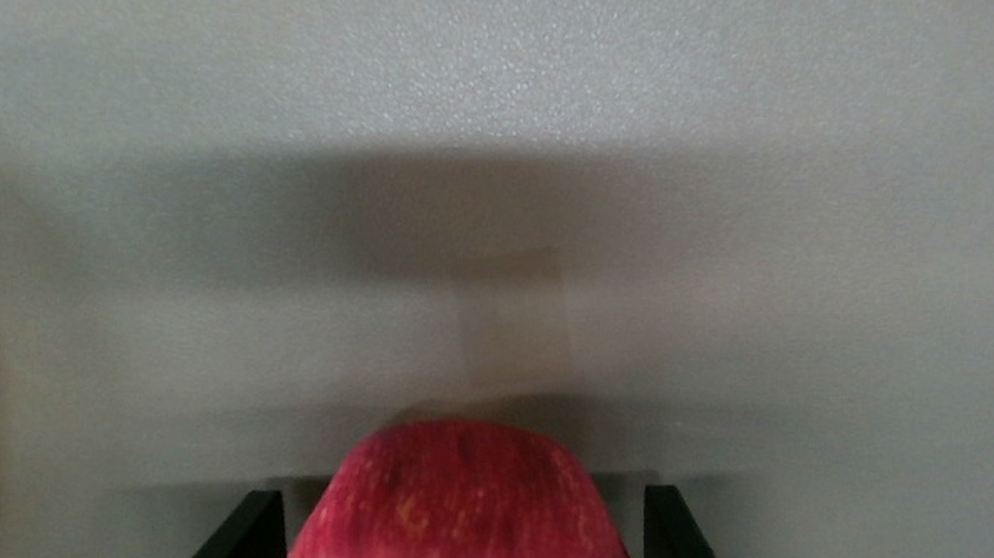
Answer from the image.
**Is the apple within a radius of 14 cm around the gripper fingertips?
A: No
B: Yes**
B

